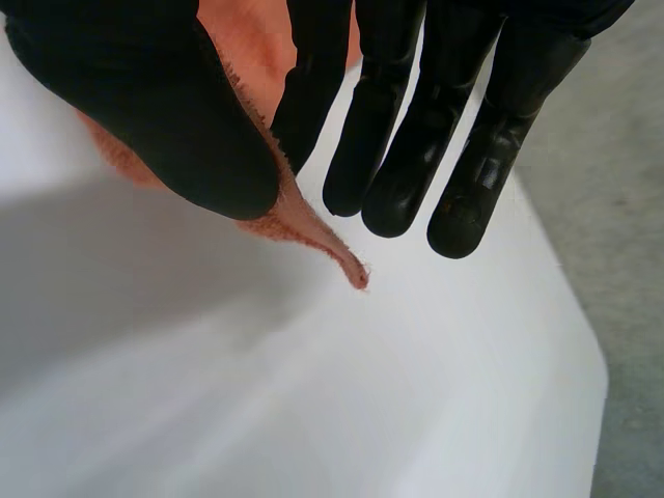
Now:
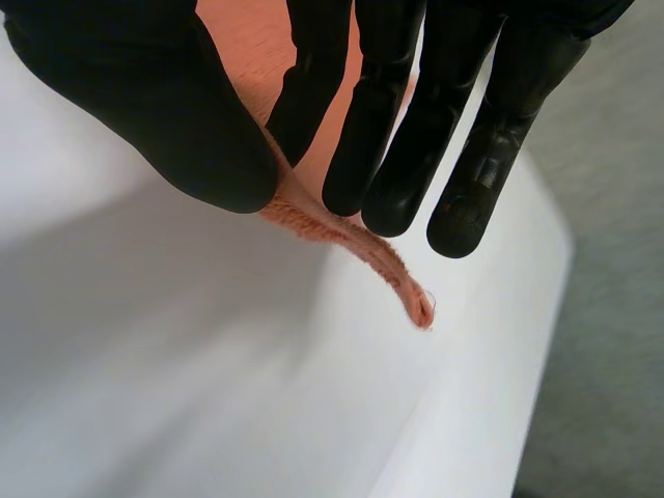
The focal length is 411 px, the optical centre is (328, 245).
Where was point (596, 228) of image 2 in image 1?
[634, 359]
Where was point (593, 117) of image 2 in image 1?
[641, 250]
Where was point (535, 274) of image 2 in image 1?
[575, 417]
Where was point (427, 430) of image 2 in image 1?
out of view
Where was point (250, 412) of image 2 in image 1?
out of view
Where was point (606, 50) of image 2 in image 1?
[659, 189]
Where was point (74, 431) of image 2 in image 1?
out of view
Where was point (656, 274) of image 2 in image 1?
out of view
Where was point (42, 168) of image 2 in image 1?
[116, 376]
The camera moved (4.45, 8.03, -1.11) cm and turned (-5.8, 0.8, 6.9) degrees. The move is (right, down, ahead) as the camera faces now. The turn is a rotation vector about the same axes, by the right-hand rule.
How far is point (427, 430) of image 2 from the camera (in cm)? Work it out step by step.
Match in image 1: out of view, so can't triangulate
Depth ~ 29.0 cm
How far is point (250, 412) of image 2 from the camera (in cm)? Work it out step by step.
Match in image 1: out of view, so can't triangulate
Depth ~ 21.1 cm
